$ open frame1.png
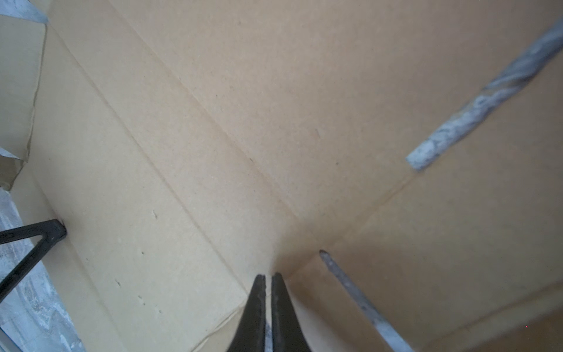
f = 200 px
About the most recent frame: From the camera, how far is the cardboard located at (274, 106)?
~9.7 centimetres
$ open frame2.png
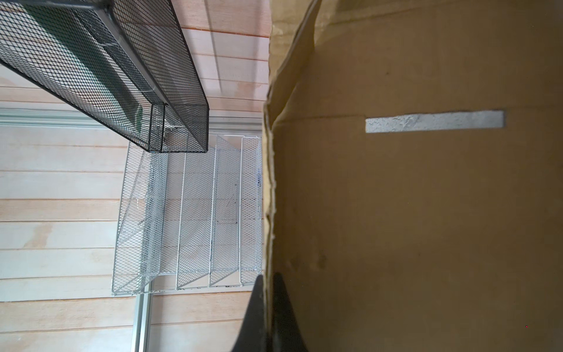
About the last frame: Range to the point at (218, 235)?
~54.7 centimetres
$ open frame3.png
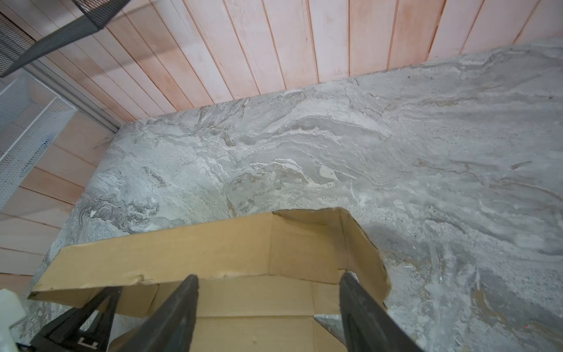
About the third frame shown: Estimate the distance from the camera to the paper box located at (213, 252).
~15.3 centimetres
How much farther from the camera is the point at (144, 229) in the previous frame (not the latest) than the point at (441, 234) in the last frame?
23.8 centimetres
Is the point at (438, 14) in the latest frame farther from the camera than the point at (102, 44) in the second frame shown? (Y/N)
Y
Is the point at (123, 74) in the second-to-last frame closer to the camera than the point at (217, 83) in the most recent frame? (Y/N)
Y
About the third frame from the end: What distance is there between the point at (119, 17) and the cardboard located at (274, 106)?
~13.5 centimetres
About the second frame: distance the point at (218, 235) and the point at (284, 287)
~50.2 centimetres
